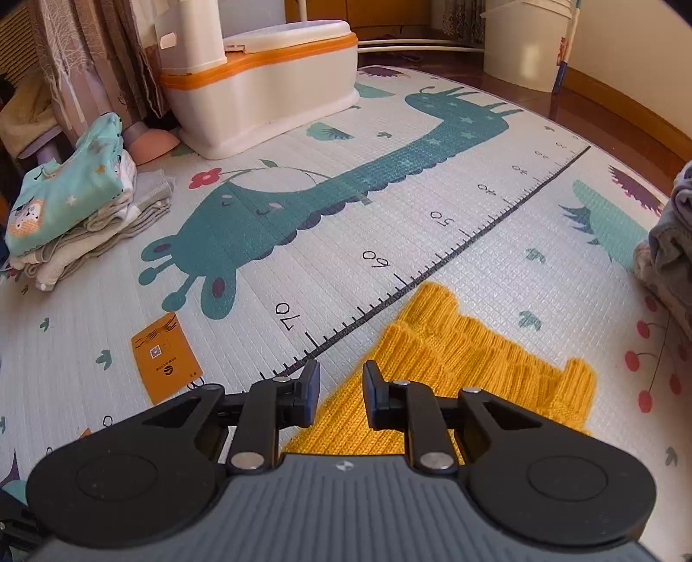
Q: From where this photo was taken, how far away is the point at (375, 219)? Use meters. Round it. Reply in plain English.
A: In this image, the depth of the point at (375, 219) is roughly 0.35m.
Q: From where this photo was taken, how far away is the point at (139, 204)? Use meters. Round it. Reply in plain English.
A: In this image, the depth of the point at (139, 204) is roughly 0.37m.
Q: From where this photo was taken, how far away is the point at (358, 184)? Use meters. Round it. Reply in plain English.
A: In this image, the depth of the point at (358, 184) is roughly 0.40m.
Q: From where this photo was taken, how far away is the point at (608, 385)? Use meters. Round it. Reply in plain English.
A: In this image, the depth of the point at (608, 385) is roughly 0.21m.
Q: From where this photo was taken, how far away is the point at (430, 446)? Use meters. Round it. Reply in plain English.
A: In this image, the depth of the point at (430, 446) is roughly 0.06m.
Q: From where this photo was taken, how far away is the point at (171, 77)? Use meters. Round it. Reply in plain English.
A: In this image, the depth of the point at (171, 77) is roughly 0.41m.
